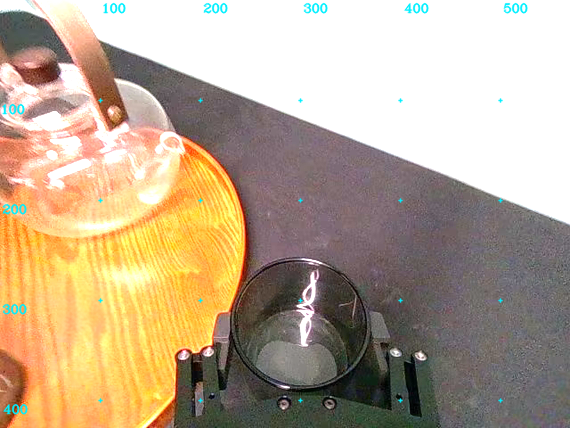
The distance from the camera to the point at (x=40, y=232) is 265 mm.
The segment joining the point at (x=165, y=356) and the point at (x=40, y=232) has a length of 143 mm.
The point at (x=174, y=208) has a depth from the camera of 302 mm.
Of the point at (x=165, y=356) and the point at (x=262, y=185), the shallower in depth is the point at (x=165, y=356).
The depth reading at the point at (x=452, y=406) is 200 mm.
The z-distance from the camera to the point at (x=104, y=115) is 222 mm.
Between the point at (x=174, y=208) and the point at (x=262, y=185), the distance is 80 mm.
